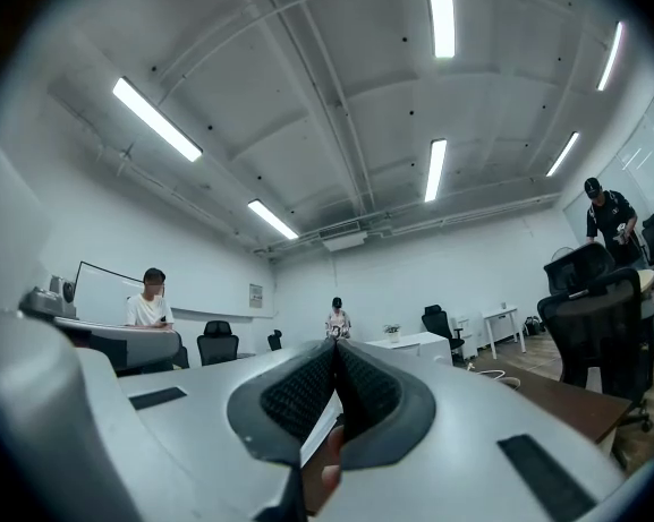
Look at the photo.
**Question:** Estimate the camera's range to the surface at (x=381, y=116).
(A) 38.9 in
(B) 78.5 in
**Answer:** B

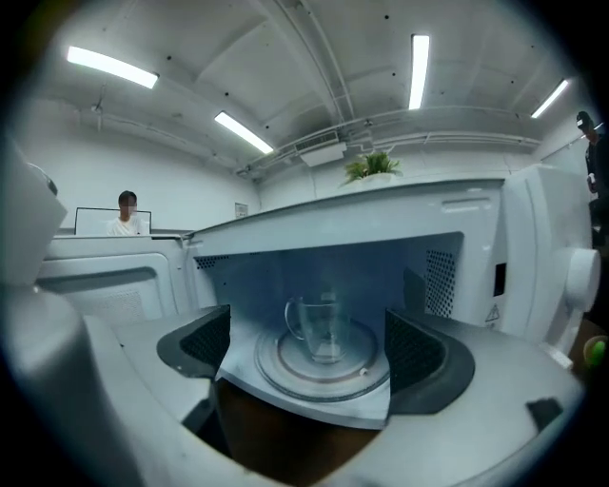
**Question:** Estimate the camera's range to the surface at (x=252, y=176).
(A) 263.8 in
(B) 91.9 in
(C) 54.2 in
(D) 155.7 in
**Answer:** D

